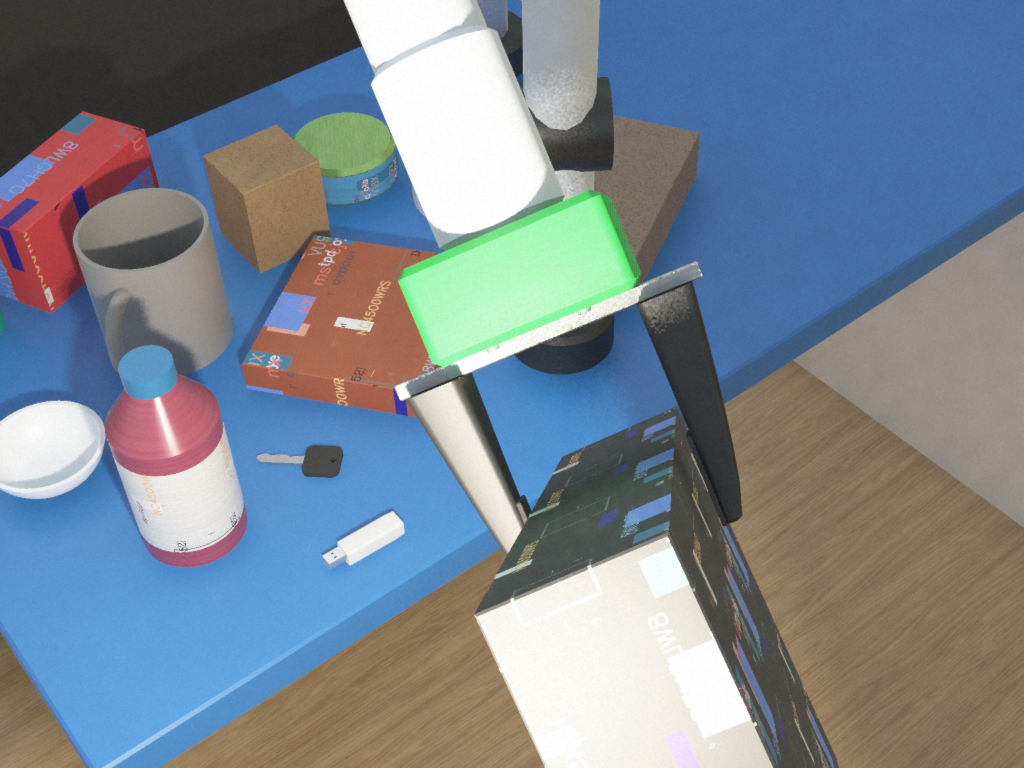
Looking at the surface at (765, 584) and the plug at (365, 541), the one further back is the surface at (765, 584).
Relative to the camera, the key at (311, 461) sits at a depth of 88.9 cm.
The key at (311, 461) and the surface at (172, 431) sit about 13.9 cm from each other.
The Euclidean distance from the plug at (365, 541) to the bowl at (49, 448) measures 23.4 cm.
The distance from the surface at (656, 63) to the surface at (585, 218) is 79.9 cm.
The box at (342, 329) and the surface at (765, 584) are 98.1 cm apart.
